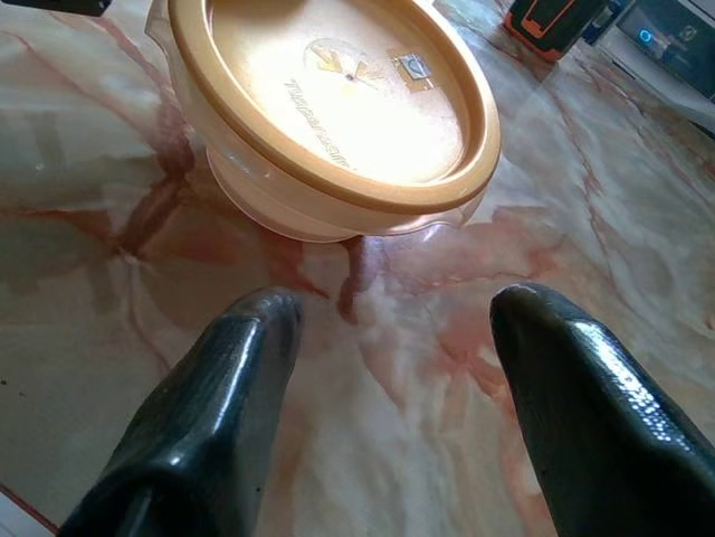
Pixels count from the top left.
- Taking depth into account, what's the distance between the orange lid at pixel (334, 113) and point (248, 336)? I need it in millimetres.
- Approximately 100 mm
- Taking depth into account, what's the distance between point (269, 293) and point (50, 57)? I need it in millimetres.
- Approximately 157 mm
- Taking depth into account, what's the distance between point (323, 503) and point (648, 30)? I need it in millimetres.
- Approximately 918 mm
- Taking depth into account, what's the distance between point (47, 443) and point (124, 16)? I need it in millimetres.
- Approximately 199 mm
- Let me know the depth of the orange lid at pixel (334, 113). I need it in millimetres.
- Approximately 150 mm
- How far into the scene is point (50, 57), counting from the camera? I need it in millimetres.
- Approximately 177 mm
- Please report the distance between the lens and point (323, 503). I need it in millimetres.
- Approximately 125 mm
